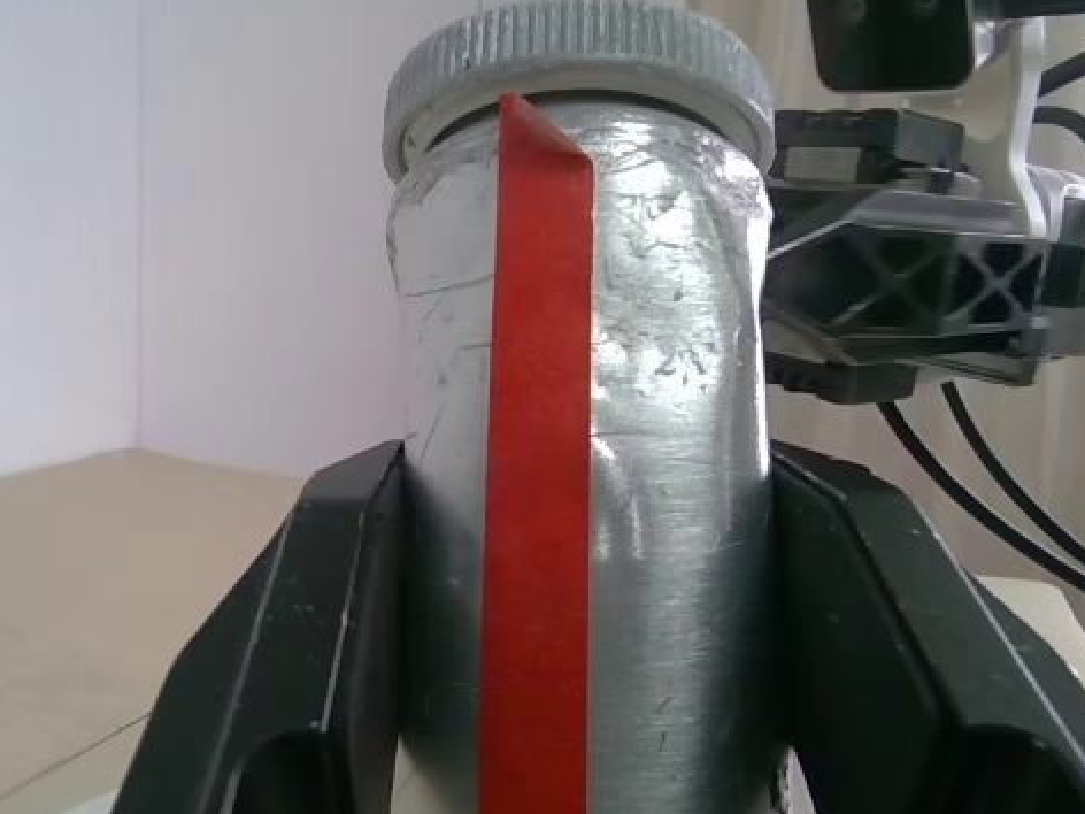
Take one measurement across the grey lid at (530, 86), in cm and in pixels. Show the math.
Physical span ≈ 4.2 cm
Edge pixels: (390, 90), (764, 81)
Span in the image = sqrt((764 - 390)^2 + (90 - 81)^2) = 374 px
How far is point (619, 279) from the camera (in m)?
0.083
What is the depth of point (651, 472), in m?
0.079
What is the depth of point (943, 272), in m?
0.148
